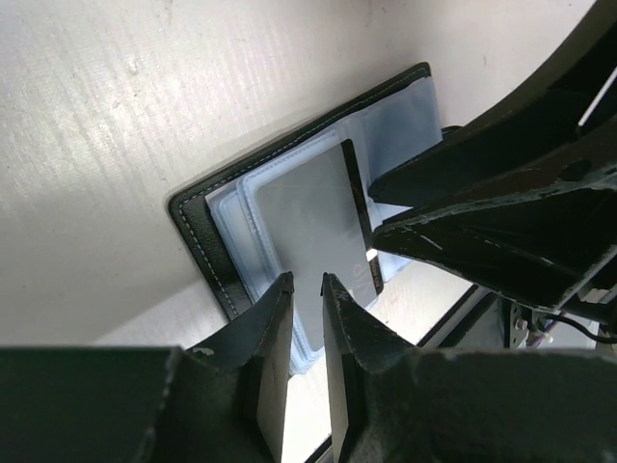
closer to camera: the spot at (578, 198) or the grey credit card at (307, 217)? The spot at (578, 198) sits closer.
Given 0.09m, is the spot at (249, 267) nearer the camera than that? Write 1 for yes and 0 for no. 0
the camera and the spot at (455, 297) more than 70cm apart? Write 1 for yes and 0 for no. 0
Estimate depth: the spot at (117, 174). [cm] Its depth is about 12cm.
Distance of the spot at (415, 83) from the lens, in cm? It's roughly 20cm from the lens.
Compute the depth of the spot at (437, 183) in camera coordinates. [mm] Estimated at 185mm.
